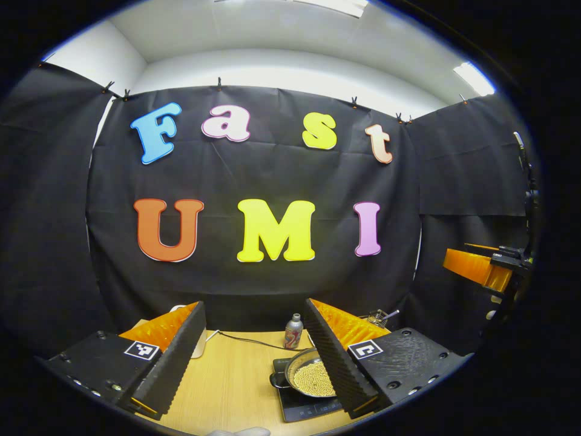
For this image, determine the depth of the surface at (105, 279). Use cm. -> 49.9 cm
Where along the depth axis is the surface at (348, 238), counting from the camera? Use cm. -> 81.0 cm
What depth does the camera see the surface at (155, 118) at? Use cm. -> 59.4 cm
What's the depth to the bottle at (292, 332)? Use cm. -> 54.1 cm
